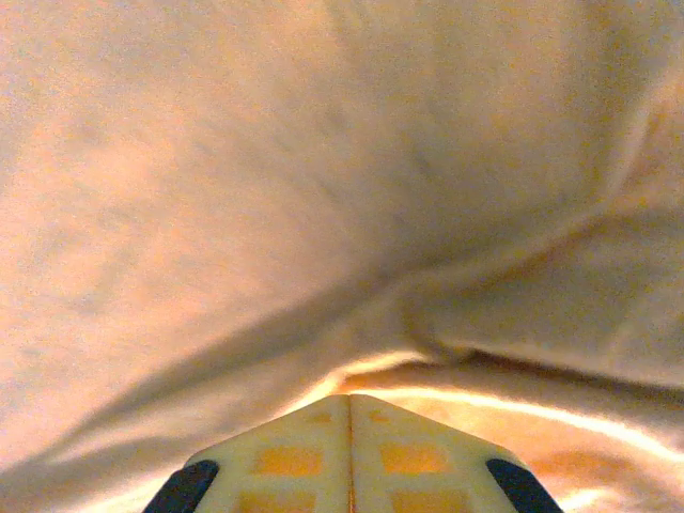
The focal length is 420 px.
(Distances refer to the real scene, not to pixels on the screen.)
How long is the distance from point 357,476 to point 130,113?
0.11 meters

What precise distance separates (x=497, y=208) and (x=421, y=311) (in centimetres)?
3.4

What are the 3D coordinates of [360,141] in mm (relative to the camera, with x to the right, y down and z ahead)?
(4, -30, 106)

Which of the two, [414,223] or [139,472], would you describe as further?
[139,472]

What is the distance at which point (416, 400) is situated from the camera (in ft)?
0.40

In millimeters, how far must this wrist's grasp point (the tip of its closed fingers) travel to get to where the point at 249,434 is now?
28

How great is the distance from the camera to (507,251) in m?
0.11

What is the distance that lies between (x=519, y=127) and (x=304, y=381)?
9.4cm

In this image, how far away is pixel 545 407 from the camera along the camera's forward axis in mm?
113

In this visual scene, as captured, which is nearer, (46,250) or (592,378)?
(592,378)

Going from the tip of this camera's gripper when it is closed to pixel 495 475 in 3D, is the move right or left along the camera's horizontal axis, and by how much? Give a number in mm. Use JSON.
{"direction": "right", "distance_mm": 20}

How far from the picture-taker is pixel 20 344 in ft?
0.51

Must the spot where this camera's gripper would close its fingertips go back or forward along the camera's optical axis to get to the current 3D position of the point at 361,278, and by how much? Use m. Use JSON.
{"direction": "forward", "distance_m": 0.024}

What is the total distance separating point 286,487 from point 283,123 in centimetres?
8.4

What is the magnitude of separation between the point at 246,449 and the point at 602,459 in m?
0.10

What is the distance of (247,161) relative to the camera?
0.11 meters

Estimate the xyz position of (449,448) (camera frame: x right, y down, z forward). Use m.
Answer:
(0.017, 0.030, 0.067)

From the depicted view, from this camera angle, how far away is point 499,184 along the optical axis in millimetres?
102

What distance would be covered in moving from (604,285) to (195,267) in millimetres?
113

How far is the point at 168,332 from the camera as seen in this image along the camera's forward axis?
13.9cm

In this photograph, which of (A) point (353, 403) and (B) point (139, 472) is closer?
(A) point (353, 403)

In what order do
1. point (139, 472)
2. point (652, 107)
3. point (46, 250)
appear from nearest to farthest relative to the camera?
point (652, 107)
point (46, 250)
point (139, 472)

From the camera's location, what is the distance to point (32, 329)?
152 millimetres

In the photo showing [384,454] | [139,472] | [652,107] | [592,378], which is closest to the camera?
[384,454]

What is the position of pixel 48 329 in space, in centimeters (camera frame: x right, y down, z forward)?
(-10.7, 2.5, 15.0)

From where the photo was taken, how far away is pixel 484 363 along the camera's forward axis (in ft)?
0.38

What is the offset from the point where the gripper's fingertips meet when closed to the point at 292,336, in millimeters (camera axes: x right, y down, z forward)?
(-17, -12, 35)
